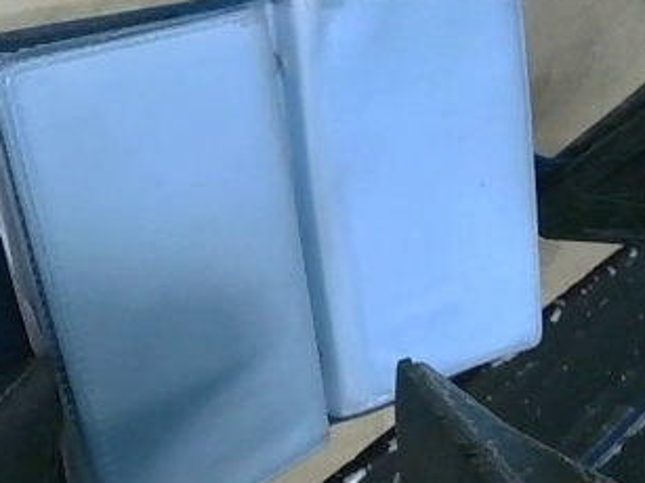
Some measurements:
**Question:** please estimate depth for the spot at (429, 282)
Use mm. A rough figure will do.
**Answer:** 195 millimetres

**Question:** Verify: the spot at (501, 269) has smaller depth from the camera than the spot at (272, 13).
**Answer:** No

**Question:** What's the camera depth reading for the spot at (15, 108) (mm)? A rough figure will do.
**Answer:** 127 millimetres

